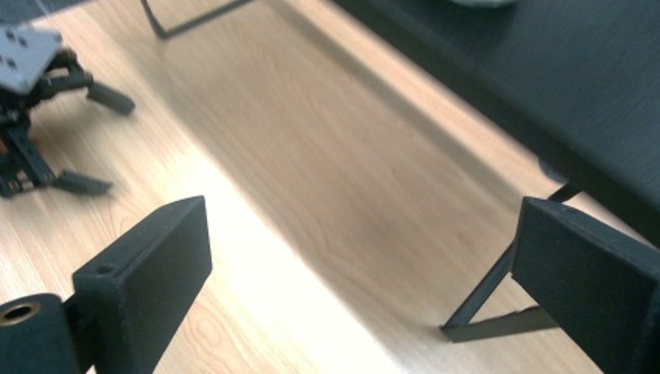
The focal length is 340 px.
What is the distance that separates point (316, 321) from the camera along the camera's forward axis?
26.5 centimetres

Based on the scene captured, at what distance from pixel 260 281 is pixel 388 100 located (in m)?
0.241

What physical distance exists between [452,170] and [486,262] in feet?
0.316

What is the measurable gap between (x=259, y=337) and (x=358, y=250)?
4.21 inches

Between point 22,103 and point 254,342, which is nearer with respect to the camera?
point 254,342

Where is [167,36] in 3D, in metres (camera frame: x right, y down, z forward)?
(-0.204, -0.188, 0.422)

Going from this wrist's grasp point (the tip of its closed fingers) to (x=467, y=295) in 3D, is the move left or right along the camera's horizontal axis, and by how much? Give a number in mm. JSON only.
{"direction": "right", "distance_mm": 108}

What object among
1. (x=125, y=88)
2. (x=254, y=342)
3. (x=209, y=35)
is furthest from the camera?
(x=209, y=35)

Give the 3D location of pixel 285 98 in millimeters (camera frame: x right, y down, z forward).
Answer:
(-49, -99, 381)

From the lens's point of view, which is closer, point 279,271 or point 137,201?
point 279,271

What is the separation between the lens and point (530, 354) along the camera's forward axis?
0.875 ft

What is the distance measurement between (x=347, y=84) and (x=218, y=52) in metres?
0.165

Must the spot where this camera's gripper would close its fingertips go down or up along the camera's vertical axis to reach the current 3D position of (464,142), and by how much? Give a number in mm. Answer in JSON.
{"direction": "up", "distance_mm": 54}

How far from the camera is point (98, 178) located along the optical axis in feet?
1.074

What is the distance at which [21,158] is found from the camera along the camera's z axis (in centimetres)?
30.3

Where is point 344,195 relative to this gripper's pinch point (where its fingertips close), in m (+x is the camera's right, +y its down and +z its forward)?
(0.006, 0.002, 0.211)

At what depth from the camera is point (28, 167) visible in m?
0.302

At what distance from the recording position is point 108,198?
0.316m

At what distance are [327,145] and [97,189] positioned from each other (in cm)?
22.2

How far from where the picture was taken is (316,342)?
0.846 ft

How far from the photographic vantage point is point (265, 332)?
0.260 metres

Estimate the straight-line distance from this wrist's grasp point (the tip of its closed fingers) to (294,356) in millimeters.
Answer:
187

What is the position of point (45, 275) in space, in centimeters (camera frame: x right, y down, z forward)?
(-24.0, 7.5, 28.4)

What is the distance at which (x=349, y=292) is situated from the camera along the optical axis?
0.914 ft

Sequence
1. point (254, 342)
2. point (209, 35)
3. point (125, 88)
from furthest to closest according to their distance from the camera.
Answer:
point (209, 35), point (125, 88), point (254, 342)

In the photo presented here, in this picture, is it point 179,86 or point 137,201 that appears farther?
point 179,86

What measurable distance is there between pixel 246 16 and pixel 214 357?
0.405 m
